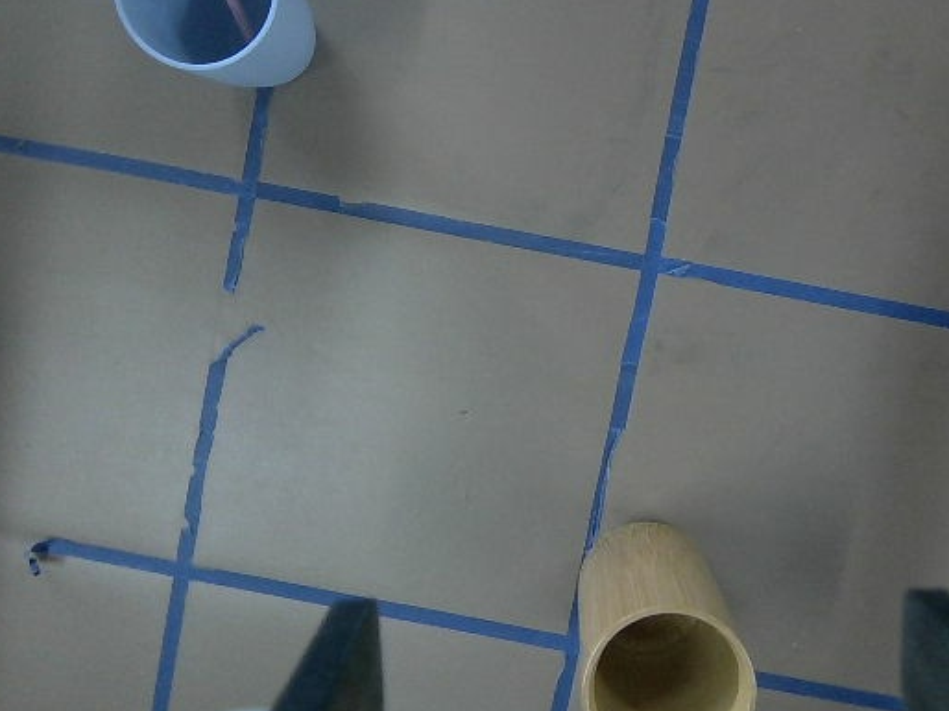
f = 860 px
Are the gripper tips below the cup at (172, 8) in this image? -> Yes.
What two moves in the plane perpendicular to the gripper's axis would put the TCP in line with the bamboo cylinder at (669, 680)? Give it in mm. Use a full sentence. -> The in-plane displacement from the gripper axis to the bamboo cylinder at (669, 680) amounts to 41mm right and 187mm down.
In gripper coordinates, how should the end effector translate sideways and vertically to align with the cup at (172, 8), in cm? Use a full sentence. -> To center the cup at (172, 8) on the tool axis, the gripper moves 22.3cm left and 17.9cm up.
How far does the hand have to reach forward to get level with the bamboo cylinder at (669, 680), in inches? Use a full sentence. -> The approach-axis offset between the TCP and the bamboo cylinder at (669, 680) is 11.8in.
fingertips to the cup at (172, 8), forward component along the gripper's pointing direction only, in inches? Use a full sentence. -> Moving straight along its axis, the tool tip reaches the level of the cup at (172, 8) after 12.3in.
